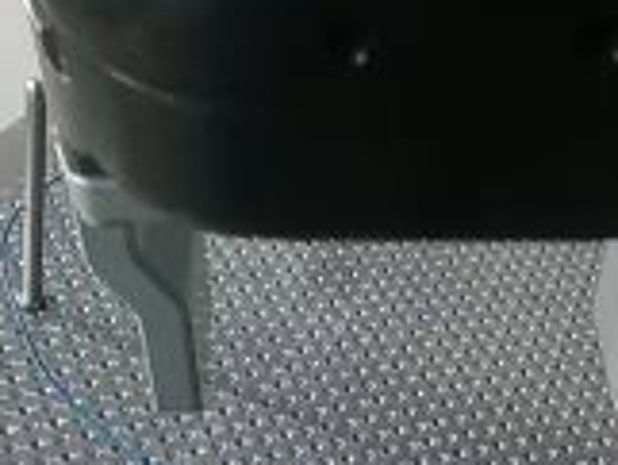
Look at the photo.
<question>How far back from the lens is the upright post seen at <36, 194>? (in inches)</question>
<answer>27.7in</answer>
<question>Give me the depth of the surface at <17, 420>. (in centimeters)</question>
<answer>66.2cm</answer>
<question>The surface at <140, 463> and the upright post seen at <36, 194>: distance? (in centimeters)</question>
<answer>17.4cm</answer>
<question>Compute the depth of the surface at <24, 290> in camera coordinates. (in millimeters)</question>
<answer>743mm</answer>
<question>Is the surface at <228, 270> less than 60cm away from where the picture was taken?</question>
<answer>no</answer>
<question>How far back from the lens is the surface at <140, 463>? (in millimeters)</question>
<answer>651mm</answer>
